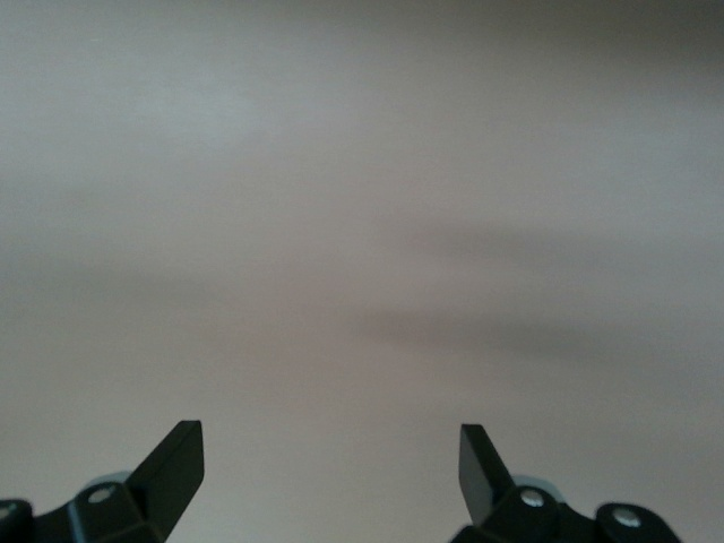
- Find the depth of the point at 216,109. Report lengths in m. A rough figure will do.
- About 0.42 m from the camera.
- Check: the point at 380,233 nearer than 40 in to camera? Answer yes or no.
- Yes
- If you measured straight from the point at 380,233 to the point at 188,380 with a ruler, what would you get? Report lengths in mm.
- About 274 mm, straight-line.
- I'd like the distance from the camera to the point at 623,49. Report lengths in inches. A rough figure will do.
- 16 in, roughly.
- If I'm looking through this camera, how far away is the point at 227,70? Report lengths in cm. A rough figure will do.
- Looks like 41 cm.
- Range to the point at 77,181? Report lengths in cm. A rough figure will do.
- About 44 cm.
